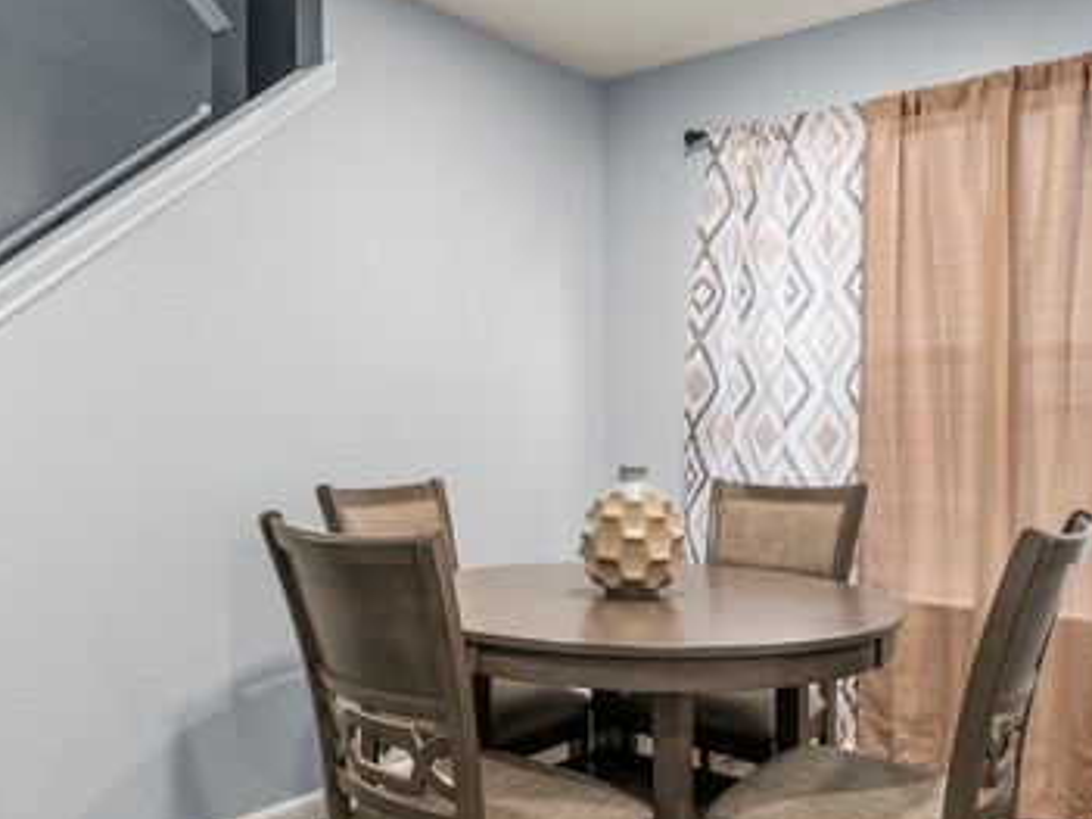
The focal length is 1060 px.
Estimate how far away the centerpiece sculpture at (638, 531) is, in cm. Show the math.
Endpoints: (631, 466), (631, 597)
Physical size ≈ 28.4 cm
Apparent size = 597 − 466 = 131 px
Depth = focal length × physical size ÷ apparent size = 1060 × 28.4 ÷ 131 = 229.8 cm
